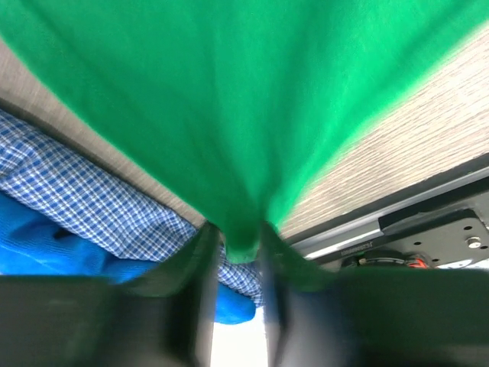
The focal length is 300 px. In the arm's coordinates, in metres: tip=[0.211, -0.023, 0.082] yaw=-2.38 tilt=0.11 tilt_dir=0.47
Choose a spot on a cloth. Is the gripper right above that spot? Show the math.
Cloth: at (43, 173)
Where the gripper would land: (248, 149)
Offset right in the picture: about -0.132 m
Offset up in the picture: about -0.018 m
Picture right, in the arm's axes = (cos(yaw), sin(yaw)) = (cos(-2.38), sin(-2.38)) = (-0.724, -0.690)
Picture up, in the arm's axes = (-sin(yaw), cos(yaw)) = (0.690, -0.724)
Move = offset right * picture right + offset up * picture up = -0.132 * (-0.724, -0.690) + (-0.018) * (0.690, -0.724) = (0.083, 0.104) m
New position = tip + move = (0.211, -0.023) + (0.083, 0.104) = (0.294, 0.081) m
Length of the move = sqrt(0.083^2 + 0.104^2) = 0.133 m
Lined up (within 0.02 m)? 0.133 >= 0.02, so no
